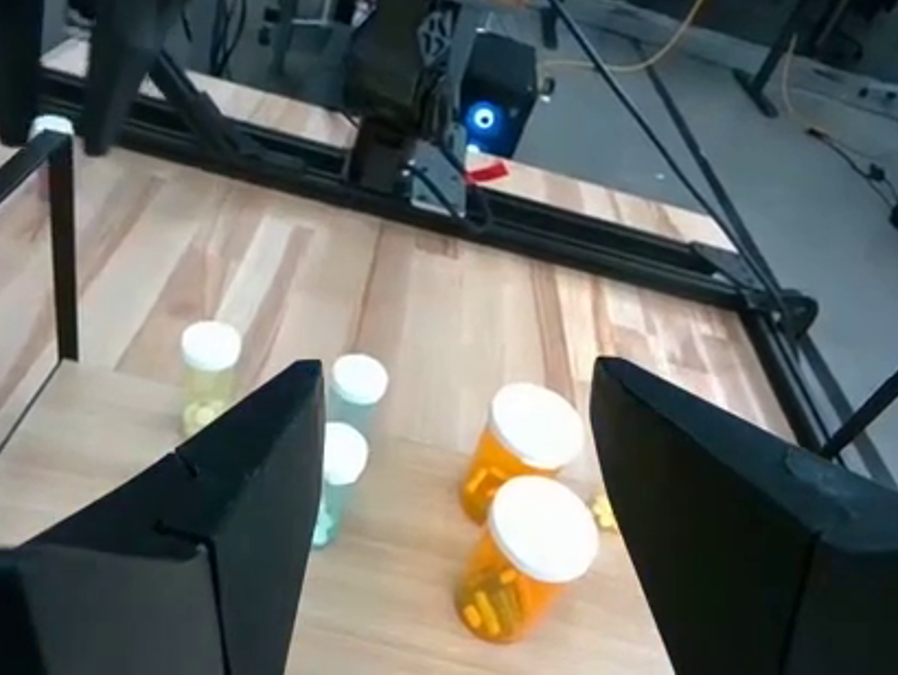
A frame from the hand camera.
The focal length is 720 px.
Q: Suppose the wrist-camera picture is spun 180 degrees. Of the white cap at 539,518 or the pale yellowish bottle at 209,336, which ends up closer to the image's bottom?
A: the pale yellowish bottle
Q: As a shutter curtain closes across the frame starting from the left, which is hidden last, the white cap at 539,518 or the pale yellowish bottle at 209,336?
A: the white cap
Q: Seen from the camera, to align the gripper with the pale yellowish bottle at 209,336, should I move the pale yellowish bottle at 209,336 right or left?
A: right
